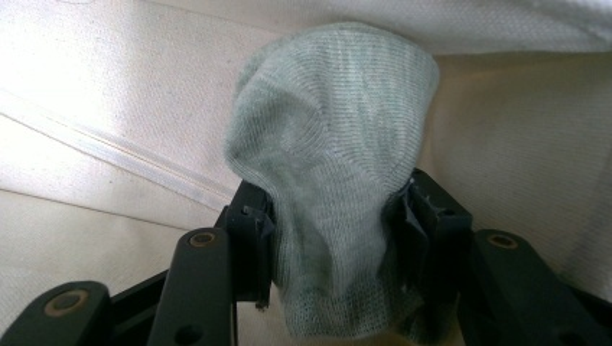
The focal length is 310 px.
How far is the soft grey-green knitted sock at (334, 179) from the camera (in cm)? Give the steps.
Real size ≈ 4.8 cm
Opposite edges: (236, 172), (400, 185)
Size in pixels = √((400 − 236)² + (185 − 172)²) = 165 px
Distance from the camera = focal length × real size ÷ size in pixels = 310 × 4.8 ÷ 165 = 9.0 cm
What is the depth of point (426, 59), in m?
0.086
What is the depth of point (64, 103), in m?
0.139
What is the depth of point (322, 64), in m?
0.083
